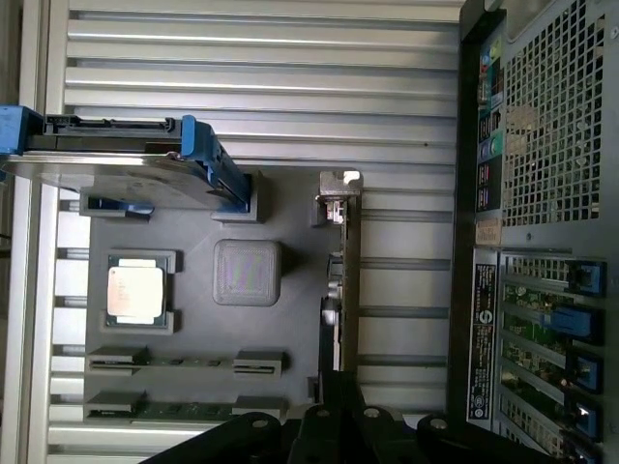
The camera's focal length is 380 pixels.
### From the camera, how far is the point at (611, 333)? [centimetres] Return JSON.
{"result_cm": 16.0}

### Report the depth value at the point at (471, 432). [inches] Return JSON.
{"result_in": 3.8}

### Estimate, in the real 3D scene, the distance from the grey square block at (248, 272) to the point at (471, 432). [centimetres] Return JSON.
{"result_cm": 10.3}

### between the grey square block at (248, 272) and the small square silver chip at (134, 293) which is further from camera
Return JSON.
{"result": "small square silver chip"}

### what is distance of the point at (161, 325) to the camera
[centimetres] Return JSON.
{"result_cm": 29.2}

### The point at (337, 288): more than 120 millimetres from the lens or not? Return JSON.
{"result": true}

